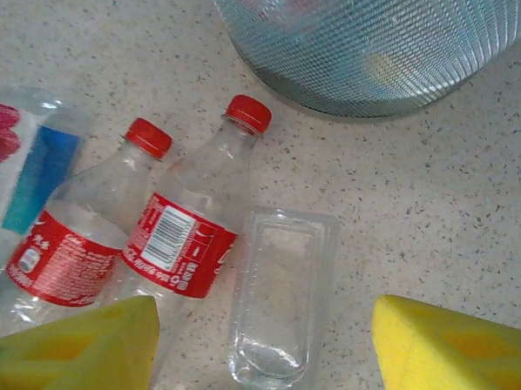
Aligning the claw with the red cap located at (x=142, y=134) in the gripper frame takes 79 millimetres to the left and 3 millimetres up.
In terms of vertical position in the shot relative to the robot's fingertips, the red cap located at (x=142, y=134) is further up.
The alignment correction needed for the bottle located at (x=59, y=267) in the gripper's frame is 122 millimetres to the left and 62 millimetres down.
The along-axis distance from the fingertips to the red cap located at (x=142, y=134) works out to 149 millimetres.
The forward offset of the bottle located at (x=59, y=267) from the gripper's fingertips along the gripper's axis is 93 millimetres.
